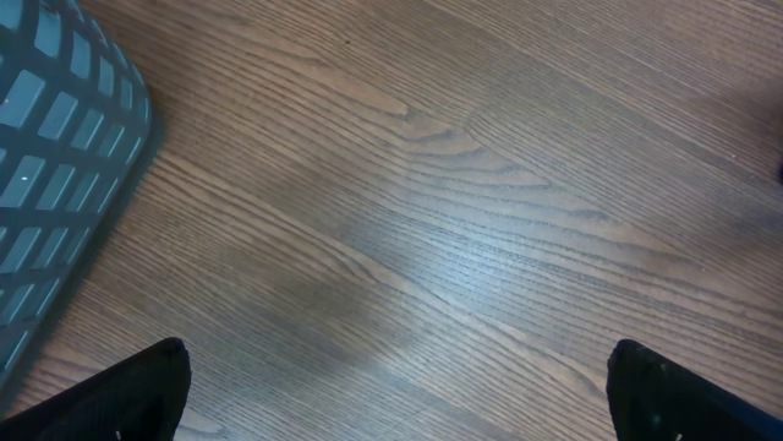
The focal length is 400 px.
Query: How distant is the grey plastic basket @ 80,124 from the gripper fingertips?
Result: 209 mm.
